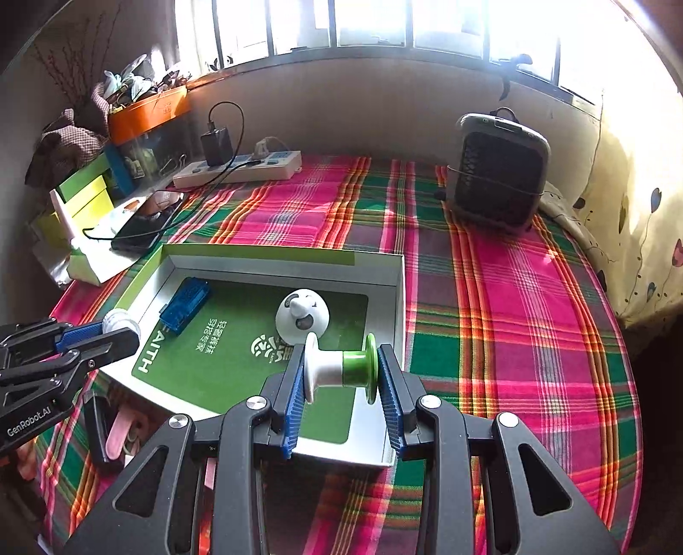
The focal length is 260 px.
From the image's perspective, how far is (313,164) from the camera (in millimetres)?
423

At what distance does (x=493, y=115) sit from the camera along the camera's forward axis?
0.751ft

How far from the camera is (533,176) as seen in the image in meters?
0.206

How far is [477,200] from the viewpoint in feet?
0.852

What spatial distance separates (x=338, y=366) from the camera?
0.343ft

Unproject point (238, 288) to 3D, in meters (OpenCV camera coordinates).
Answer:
(-0.091, 0.002, 0.224)

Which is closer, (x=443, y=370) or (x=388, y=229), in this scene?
(x=443, y=370)

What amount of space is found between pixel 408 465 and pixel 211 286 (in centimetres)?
22.0

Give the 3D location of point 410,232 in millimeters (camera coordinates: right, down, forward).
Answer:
(77, -59, 275)

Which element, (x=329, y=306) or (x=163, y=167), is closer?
(x=329, y=306)

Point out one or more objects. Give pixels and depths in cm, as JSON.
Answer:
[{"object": "stick", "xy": [186, 304], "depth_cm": 19.8}]

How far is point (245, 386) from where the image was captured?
6.45 inches

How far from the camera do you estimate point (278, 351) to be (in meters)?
0.182

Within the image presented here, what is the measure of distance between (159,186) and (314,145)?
36.2cm

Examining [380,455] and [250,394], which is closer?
[380,455]

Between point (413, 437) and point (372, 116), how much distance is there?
495mm

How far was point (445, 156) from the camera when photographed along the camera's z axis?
41.4 centimetres

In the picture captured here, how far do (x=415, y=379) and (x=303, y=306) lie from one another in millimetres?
102
